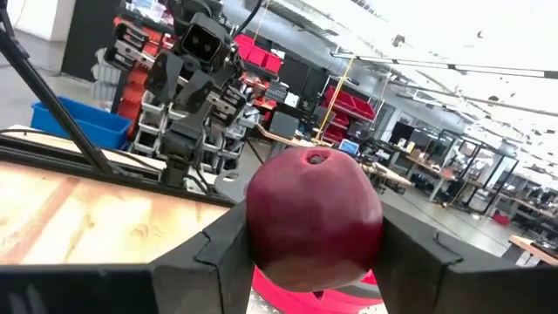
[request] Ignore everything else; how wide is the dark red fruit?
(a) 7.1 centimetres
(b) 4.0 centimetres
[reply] (b)
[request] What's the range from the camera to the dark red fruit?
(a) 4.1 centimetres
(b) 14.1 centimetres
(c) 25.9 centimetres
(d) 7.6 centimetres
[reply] (d)
